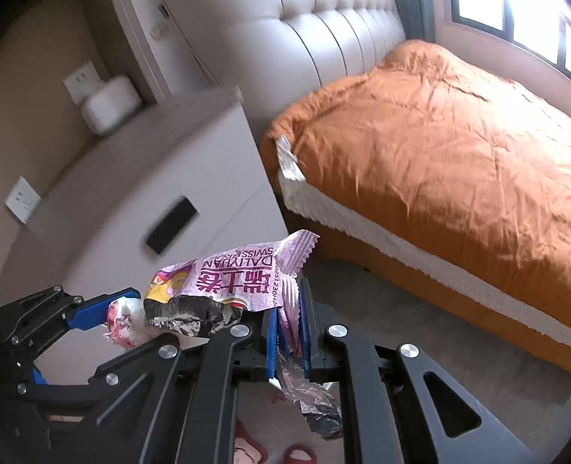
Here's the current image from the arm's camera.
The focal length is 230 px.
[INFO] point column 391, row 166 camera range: 46.2 cm
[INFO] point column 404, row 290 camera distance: 79.1 cm
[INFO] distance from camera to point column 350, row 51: 66.3 cm
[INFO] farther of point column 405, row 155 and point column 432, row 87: point column 432, row 87
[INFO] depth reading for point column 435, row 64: 76.7 cm
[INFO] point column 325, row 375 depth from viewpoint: 6.3 cm
